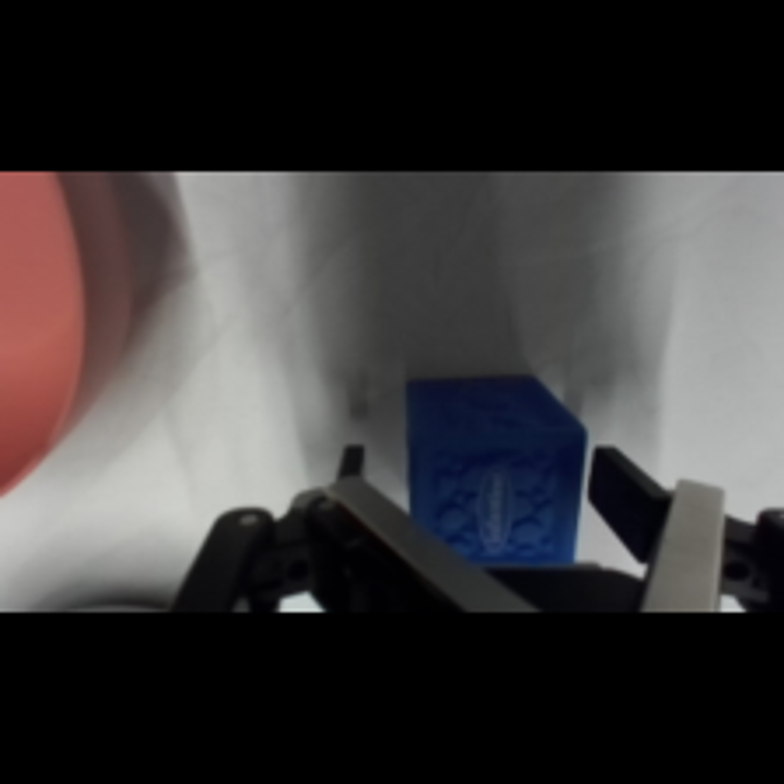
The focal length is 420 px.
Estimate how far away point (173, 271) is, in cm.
15.5
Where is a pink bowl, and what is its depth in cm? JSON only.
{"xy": [36, 334], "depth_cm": 16.5}
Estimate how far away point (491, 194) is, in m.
0.145
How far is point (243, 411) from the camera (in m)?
0.172
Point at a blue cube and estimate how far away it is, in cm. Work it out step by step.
Pixel: (491, 470)
Edge pixels: (411, 470), (582, 470)
Apparent size = 582 - 411 = 171 px
Actual size ≈ 5.2 cm
Depth = focal length · actual size / apparent size = 420 · 5.2 / 171 = 12.8 cm
